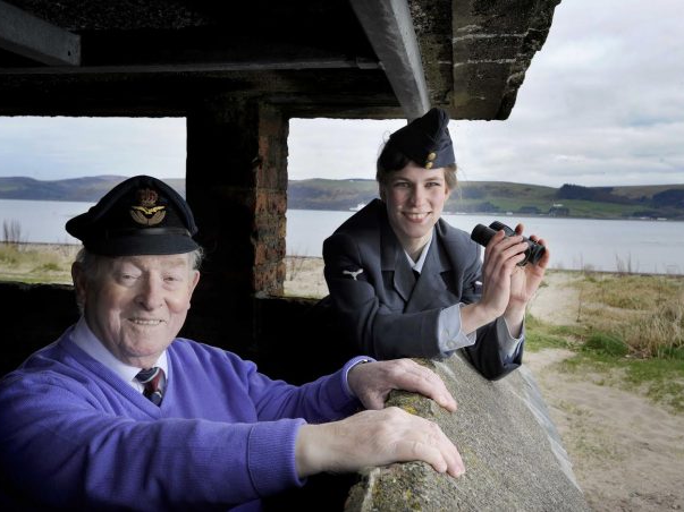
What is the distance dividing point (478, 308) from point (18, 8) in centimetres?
223

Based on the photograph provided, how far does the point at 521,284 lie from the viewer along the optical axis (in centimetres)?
248

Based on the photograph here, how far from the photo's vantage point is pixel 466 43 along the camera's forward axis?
2.67 metres

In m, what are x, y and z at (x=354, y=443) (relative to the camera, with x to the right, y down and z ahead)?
(0.02, 0.37, 1.27)

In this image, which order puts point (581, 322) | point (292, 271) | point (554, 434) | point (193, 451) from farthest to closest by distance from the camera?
point (292, 271) → point (581, 322) → point (554, 434) → point (193, 451)

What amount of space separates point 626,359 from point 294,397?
8272 mm

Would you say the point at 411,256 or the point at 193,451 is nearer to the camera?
the point at 193,451

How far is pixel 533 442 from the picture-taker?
2.95 m

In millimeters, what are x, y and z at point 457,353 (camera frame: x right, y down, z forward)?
(517, 438, 2849)

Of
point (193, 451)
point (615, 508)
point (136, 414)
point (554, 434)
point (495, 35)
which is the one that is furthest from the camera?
point (615, 508)

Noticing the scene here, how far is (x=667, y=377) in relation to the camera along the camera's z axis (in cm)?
814

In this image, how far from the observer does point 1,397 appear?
1.38 meters

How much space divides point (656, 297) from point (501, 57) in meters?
11.5

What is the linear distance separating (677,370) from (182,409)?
8.28 meters

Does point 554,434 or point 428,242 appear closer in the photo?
point 428,242

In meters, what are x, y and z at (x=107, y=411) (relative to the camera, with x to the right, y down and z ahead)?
(-0.54, 0.36, 1.46)

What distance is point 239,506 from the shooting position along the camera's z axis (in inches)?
68.1

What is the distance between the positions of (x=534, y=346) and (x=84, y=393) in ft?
29.9

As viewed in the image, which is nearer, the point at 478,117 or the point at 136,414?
the point at 136,414

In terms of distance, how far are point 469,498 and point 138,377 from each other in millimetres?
873

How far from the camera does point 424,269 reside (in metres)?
2.65

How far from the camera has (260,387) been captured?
77.4 inches

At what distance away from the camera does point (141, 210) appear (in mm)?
1674
